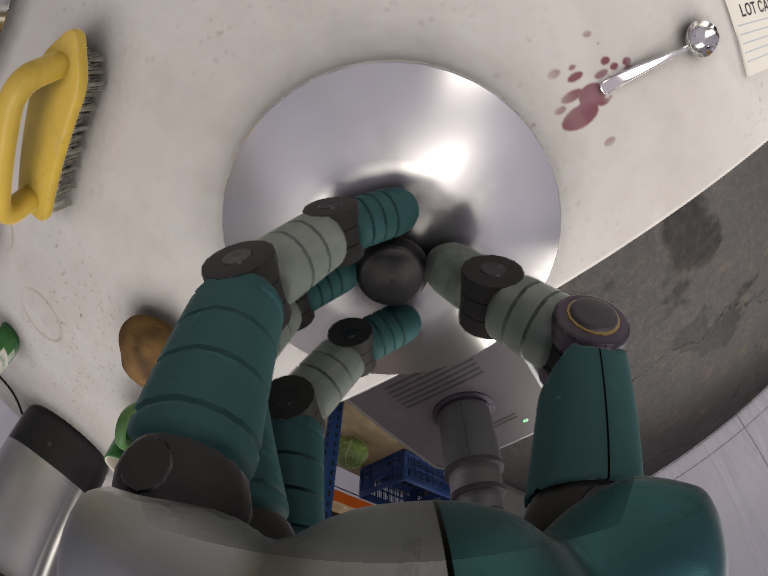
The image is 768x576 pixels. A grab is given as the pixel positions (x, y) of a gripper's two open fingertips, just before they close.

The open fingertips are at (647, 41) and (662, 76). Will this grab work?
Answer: Yes

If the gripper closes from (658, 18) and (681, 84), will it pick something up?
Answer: Yes

